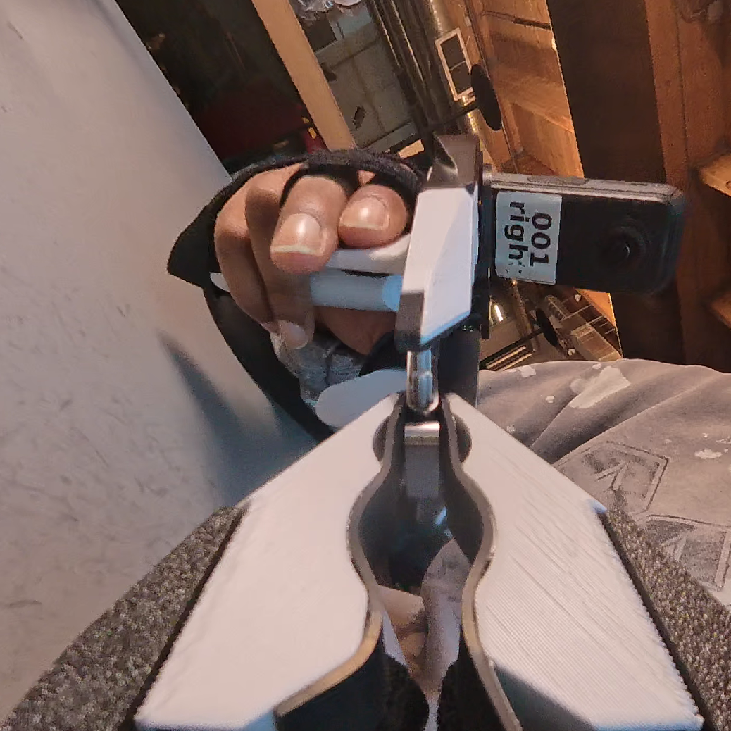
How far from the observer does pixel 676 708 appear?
5.6cm

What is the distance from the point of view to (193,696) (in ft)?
0.209

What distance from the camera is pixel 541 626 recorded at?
0.068 metres

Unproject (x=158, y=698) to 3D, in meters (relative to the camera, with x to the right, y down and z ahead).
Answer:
(-0.024, 0.040, 0.064)

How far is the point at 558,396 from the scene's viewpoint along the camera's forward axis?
0.412m

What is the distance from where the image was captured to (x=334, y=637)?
69 mm

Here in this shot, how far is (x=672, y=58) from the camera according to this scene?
3728 mm

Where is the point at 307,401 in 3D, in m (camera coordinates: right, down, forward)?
(-0.031, 0.028, 0.358)

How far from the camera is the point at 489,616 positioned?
7.1cm

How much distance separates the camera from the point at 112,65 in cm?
46.1

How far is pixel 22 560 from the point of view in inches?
5.28

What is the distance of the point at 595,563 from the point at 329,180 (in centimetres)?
16.3

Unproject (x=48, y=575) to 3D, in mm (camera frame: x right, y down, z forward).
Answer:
(-73, 52, 138)
